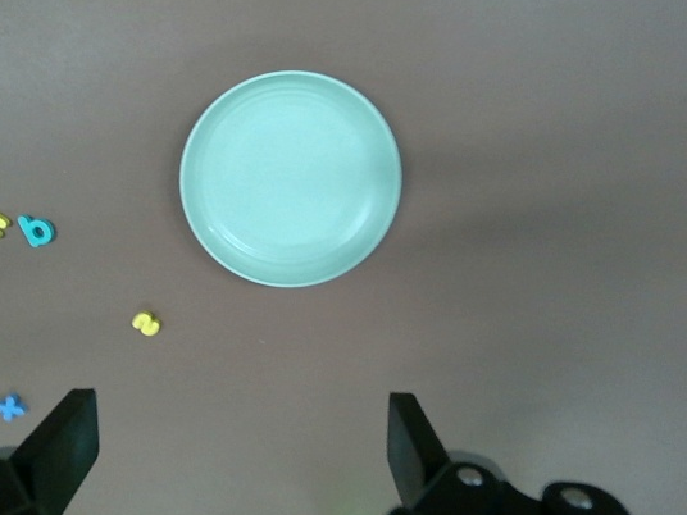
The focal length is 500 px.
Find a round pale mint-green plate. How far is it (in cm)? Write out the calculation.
Pixel: (292, 169)
Edge pixels: (180, 179), (400, 179)
Size in pixels = 400 - 180 = 220 px
Real size: about 19.9 cm
Depth = focal length * real size / size in pixels = 500 * 19.9 / 220 = 45.2 cm
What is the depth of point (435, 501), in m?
0.097
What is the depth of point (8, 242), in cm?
48.2
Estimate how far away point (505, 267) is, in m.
0.504
